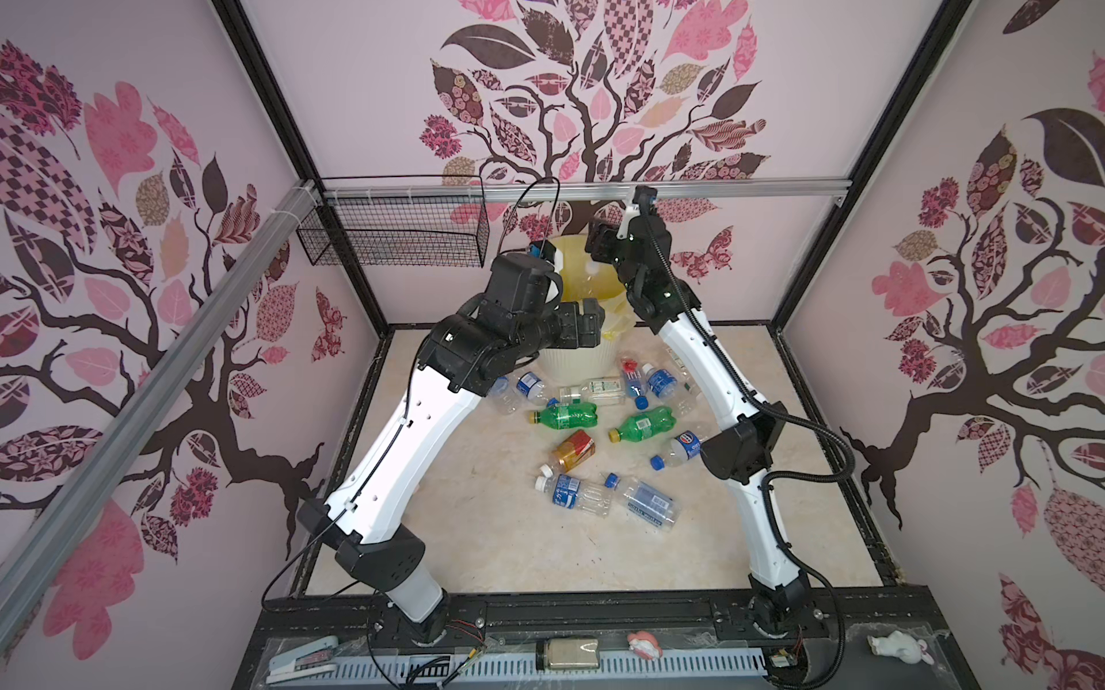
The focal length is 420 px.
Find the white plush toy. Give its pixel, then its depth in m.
(901, 646), 0.705 m
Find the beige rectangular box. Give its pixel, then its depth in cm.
(562, 654), 69.0 cm
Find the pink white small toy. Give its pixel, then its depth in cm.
(644, 643), 68.4 cm
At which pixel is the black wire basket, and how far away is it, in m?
(397, 222), 0.962 m
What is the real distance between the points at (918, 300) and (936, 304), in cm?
4.1
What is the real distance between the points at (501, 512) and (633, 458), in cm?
31.8
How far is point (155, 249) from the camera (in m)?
0.574
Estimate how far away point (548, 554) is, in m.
0.832
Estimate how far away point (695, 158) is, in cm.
91.3
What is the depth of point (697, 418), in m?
1.034
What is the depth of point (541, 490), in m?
0.878
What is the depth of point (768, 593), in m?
0.659
